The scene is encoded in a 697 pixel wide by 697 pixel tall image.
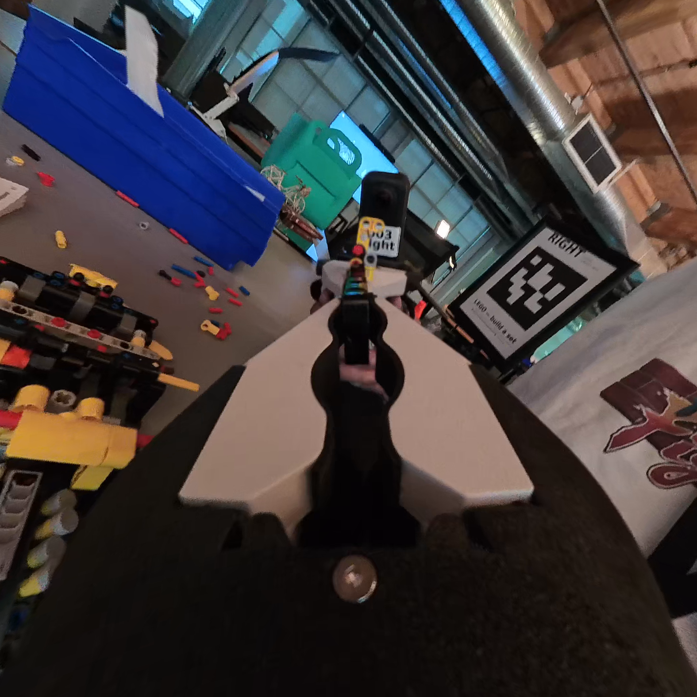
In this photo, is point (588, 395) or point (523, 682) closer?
point (523, 682)

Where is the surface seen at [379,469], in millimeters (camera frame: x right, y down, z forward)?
(29, 105, 321)

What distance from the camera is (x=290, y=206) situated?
4.057 feet

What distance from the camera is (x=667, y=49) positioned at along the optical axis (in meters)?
2.66

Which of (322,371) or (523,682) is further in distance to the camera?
(322,371)

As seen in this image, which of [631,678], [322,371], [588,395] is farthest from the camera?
[588,395]

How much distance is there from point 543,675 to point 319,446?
0.152 ft

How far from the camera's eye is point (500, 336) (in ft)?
2.47

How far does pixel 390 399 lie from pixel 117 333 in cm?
19.8

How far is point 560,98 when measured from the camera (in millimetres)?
3090

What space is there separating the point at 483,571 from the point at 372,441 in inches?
11.91

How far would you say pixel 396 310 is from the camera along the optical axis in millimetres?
118

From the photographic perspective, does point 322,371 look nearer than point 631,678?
No

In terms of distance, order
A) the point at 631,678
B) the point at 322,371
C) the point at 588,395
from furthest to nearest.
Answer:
the point at 588,395, the point at 322,371, the point at 631,678

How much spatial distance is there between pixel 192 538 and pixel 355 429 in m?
0.29

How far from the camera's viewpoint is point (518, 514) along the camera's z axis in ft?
0.20

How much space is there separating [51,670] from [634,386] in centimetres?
35.4

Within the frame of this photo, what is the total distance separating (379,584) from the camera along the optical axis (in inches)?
2.04

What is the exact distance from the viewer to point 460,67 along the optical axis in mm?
4462

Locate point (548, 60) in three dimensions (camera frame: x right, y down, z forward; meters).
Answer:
(1.935, -2.783, 3.194)

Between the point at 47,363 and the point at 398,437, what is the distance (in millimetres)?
184

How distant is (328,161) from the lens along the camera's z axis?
1.25 metres

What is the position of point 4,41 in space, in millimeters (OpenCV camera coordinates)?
(-481, -433, 500)
